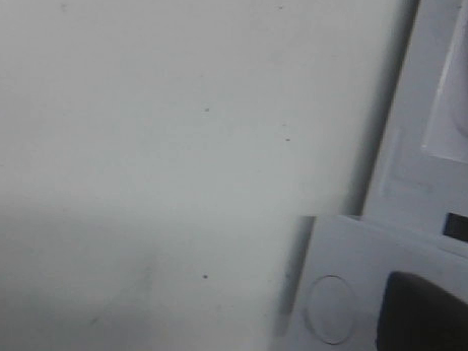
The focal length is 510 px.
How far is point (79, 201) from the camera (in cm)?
24.9
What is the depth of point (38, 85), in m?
0.231
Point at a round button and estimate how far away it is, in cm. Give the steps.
Position in the image: (330, 310)
Opposite edges: (330, 276), (330, 344)
Size in the image = 344 − 276 = 68 px
Actual size ≈ 3.6 cm
Depth = focal length × actual size / size in the image = 510 × 3.6 / 68 = 27.0 cm
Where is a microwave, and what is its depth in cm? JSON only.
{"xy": [398, 336], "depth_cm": 11.3}
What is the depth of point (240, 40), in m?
0.272
